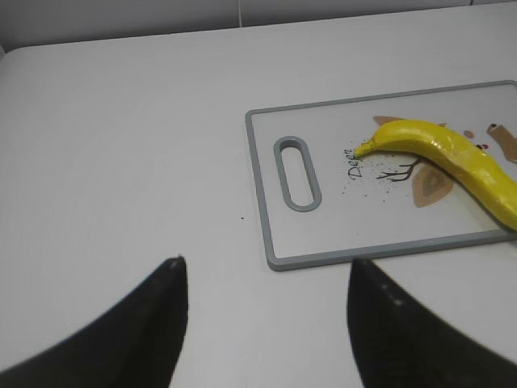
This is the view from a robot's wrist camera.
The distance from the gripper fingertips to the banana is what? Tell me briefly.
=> I estimate 36 centimetres.
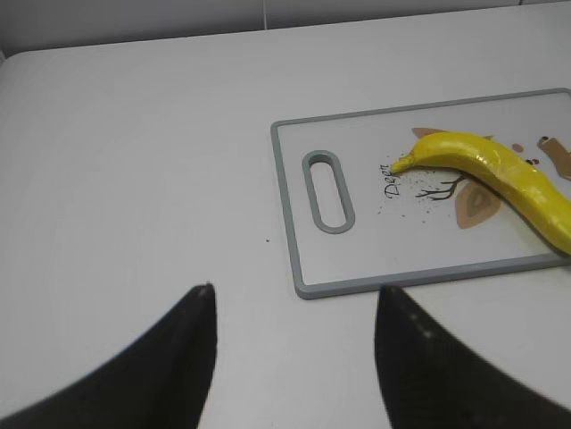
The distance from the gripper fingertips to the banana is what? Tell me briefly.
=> I estimate 36 centimetres.
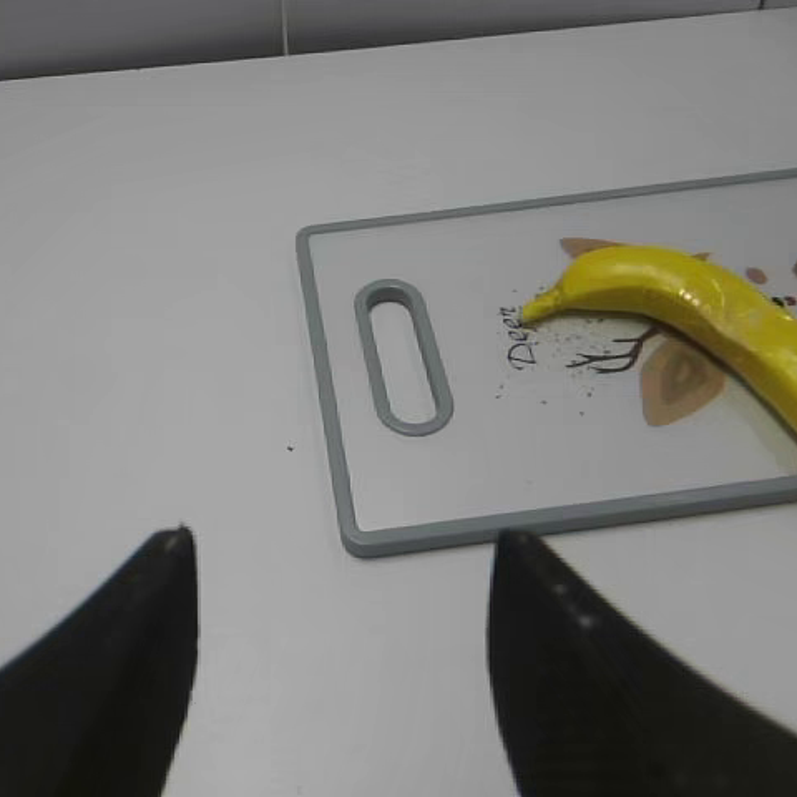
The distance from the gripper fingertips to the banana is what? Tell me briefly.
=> I estimate 36 centimetres.
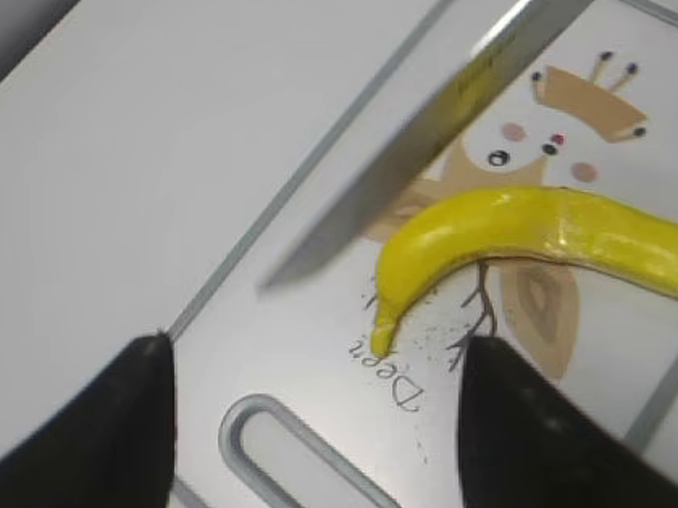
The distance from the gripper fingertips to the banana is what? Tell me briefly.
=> I estimate 29 centimetres.
